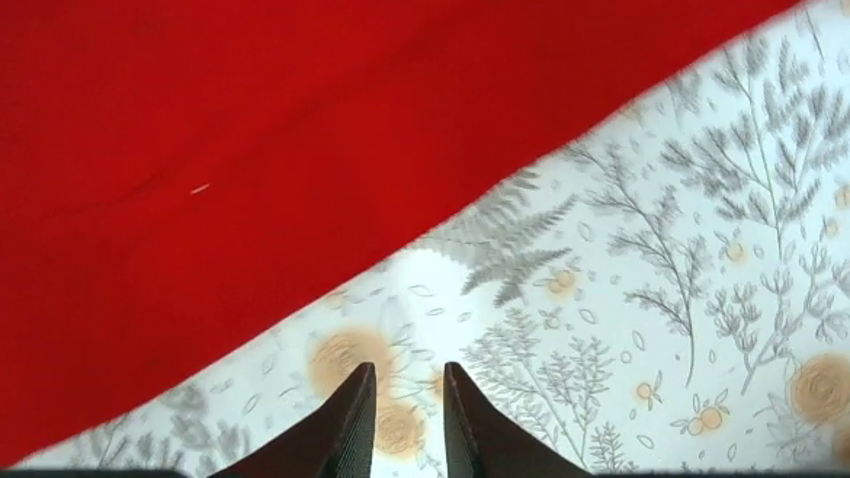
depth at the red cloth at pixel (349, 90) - 0.279 m
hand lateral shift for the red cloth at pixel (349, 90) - left: 0.031 m
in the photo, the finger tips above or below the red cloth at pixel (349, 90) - below
